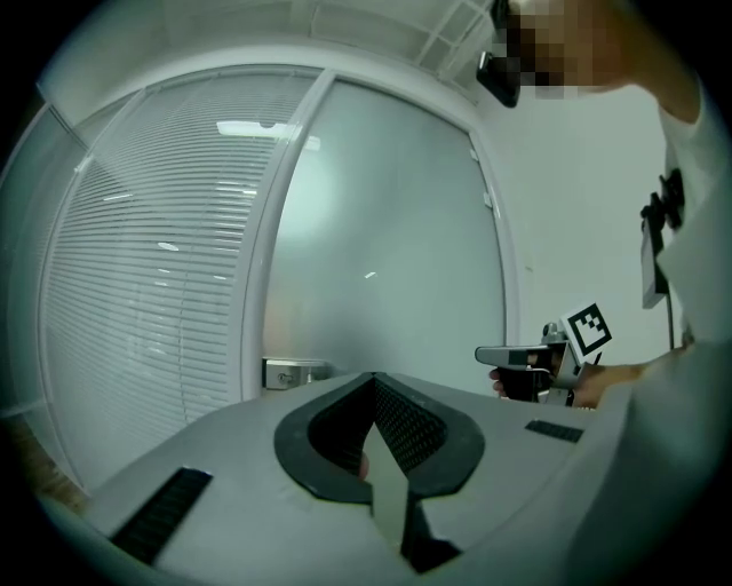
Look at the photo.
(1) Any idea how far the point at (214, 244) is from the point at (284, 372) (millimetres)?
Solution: Approx. 354 mm.
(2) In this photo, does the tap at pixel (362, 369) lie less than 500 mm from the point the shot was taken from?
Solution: No tap in view.
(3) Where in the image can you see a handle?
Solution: (292, 372)
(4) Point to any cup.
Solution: No cup visible.
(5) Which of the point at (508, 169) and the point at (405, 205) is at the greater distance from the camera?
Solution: The point at (508, 169).
